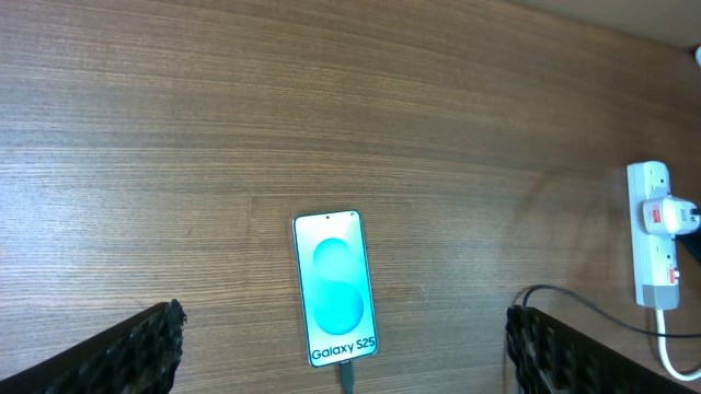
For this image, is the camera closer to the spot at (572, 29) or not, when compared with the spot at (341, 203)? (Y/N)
N
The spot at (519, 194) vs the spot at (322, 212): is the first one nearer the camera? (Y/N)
N
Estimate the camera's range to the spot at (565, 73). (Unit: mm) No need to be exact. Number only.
495
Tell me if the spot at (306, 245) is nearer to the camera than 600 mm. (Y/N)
Y
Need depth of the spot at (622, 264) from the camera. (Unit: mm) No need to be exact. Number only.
489
